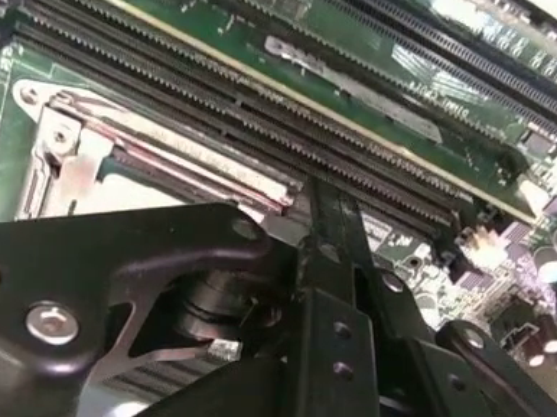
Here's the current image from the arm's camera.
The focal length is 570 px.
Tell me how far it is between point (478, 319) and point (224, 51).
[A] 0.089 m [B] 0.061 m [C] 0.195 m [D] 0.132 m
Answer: [D]
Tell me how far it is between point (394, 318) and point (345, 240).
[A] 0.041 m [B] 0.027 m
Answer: [B]
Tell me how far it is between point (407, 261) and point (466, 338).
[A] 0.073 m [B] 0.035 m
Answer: [A]
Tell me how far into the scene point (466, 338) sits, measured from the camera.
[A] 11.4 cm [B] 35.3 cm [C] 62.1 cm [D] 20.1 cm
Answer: [A]
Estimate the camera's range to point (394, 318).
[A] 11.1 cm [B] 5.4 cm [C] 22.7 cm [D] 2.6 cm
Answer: [A]
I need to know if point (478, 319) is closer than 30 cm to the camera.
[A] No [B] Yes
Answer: [B]
